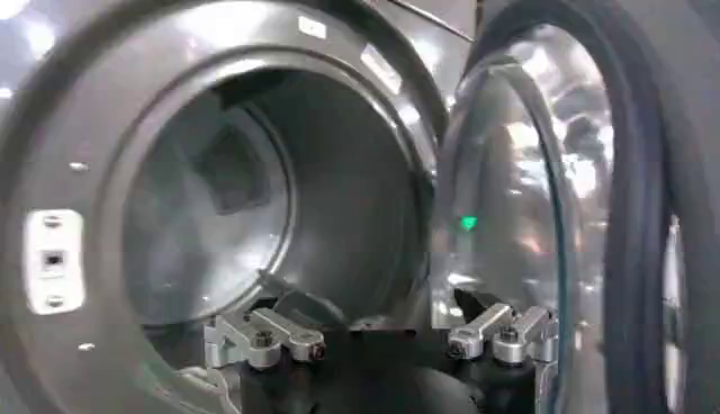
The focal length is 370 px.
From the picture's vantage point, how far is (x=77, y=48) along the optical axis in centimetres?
27.9

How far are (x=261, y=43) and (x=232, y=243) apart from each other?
2.589ft

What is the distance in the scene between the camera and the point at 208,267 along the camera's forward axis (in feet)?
3.417

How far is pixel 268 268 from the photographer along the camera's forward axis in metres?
1.098

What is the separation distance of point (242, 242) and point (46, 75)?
84.4cm

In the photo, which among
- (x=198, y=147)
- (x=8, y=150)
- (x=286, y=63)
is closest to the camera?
(x=8, y=150)

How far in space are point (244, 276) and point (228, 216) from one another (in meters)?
0.180

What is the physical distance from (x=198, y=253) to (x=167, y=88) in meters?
0.787

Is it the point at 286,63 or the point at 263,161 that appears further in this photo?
the point at 263,161

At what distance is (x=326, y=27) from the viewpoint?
16.68 inches

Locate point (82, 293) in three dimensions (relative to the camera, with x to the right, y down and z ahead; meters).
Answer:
(-0.230, 0.067, 0.305)

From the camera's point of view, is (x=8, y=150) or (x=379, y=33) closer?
(x=8, y=150)

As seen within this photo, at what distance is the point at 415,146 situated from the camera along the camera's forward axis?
1.736 ft

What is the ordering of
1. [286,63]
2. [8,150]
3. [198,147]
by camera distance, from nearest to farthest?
[8,150], [286,63], [198,147]

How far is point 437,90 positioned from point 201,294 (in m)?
0.856

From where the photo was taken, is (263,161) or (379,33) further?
(263,161)

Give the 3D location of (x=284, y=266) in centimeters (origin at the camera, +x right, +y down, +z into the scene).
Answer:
(-22.4, 15.8, 108.2)

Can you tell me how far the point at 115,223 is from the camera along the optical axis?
317mm

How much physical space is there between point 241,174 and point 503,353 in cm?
101.8

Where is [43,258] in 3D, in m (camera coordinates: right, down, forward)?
(-0.247, 0.036, 0.287)

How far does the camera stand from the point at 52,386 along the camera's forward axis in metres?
0.292

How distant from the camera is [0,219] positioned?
10.55 inches

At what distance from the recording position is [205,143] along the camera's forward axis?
1.007 meters
